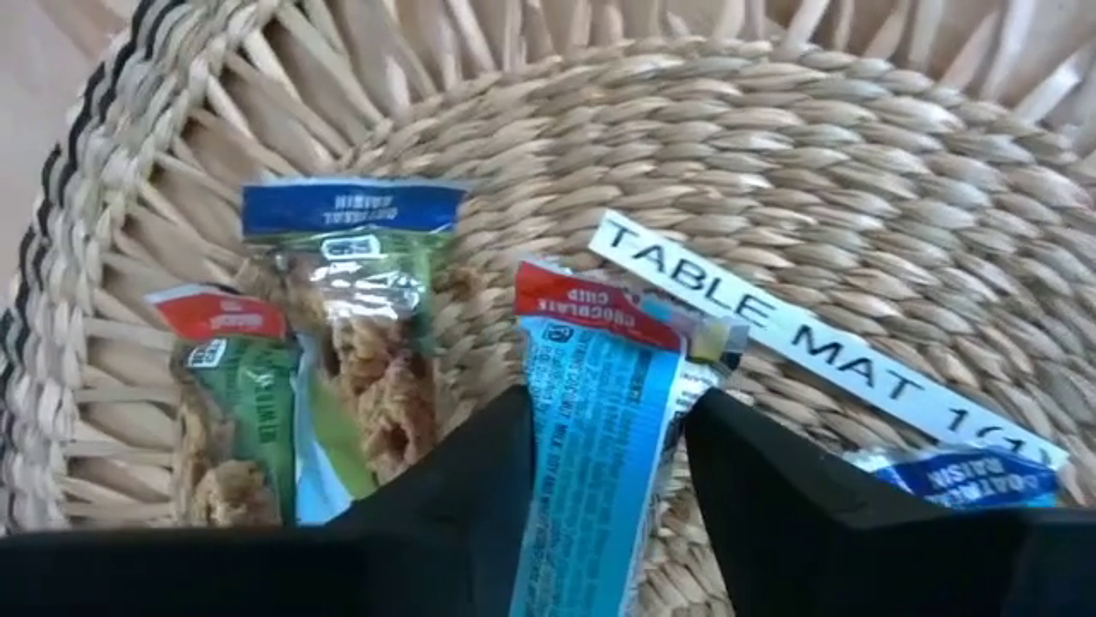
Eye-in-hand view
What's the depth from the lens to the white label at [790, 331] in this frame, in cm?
About 11.0 centimetres.
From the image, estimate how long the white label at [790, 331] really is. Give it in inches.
Somewhere around 3.4 inches.
